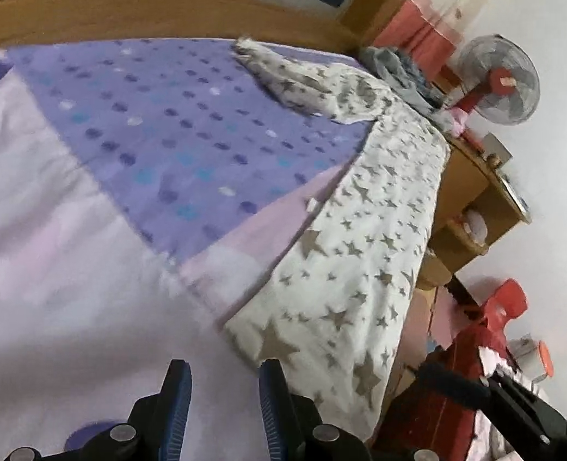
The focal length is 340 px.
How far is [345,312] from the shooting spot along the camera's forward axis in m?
0.219

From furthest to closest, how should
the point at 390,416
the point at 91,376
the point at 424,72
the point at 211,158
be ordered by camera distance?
the point at 424,72 → the point at 390,416 → the point at 211,158 → the point at 91,376

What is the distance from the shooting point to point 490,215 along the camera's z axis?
162.7 cm

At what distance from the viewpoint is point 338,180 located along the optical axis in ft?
1.122

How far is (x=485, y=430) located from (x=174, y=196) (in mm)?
1133

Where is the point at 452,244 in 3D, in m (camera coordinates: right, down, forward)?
(0.982, 0.043, 1.763)

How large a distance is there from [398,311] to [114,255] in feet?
0.694

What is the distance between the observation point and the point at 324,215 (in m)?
0.272

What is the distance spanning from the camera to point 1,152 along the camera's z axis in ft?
0.511

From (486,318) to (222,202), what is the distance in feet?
6.434

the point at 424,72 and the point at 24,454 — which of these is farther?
the point at 424,72

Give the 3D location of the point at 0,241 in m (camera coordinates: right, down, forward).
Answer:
(-0.144, 0.000, 0.127)

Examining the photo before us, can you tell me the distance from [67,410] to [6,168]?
0.152 meters

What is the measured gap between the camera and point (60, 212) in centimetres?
15.7

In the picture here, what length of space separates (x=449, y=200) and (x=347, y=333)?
1.549m

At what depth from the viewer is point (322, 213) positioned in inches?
10.79

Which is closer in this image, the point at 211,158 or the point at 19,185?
the point at 19,185

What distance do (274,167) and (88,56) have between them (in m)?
0.222

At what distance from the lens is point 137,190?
0.197 metres

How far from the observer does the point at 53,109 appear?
0.651ft

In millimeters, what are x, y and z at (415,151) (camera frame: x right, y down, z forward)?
(262, -161, 613)

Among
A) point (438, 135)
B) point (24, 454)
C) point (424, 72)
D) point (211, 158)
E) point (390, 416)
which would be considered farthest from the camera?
point (424, 72)

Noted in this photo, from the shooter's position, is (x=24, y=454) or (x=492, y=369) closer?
(x=24, y=454)
